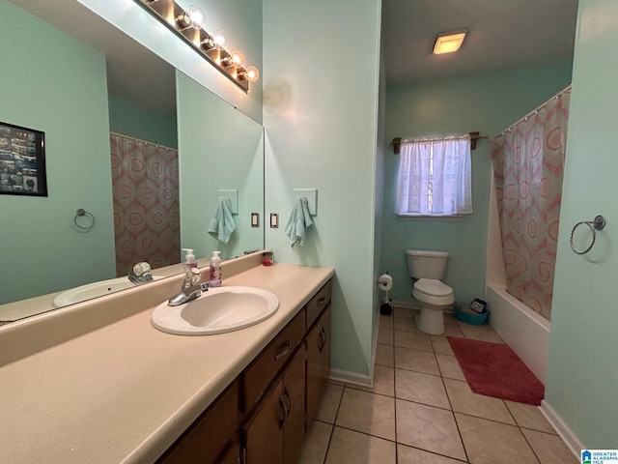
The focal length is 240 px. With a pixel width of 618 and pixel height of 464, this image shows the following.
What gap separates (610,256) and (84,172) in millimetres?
1991

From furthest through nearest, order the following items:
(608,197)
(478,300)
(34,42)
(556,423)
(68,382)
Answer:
1. (478,300)
2. (556,423)
3. (608,197)
4. (34,42)
5. (68,382)

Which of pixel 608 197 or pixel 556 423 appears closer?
pixel 608 197

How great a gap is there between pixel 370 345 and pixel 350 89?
164 centimetres

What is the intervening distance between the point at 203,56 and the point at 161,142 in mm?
548

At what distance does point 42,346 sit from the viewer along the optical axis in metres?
0.63

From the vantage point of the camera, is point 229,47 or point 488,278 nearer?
point 229,47

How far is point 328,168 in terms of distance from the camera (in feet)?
5.12

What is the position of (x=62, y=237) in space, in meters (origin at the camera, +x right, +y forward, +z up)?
(-0.74, 0.72, -0.02)

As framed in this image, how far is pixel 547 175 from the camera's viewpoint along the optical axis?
1.75 m

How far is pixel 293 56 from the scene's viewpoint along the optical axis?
1591mm

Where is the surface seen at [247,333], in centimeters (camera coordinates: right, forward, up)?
(-18, 71, -30)

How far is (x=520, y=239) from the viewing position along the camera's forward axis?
209cm

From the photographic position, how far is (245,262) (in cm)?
150

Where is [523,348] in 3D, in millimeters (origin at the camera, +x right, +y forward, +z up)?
(1668, 1859, -903)

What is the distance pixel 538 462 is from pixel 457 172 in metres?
2.29

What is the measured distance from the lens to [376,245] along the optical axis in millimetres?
1771

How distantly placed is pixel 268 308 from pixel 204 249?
58cm

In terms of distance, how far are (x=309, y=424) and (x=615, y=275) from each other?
149cm

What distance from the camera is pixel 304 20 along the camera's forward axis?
1546 millimetres

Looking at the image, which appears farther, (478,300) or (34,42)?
(478,300)

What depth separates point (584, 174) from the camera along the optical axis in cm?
113

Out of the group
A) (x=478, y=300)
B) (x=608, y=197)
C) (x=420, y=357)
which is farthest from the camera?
(x=478, y=300)
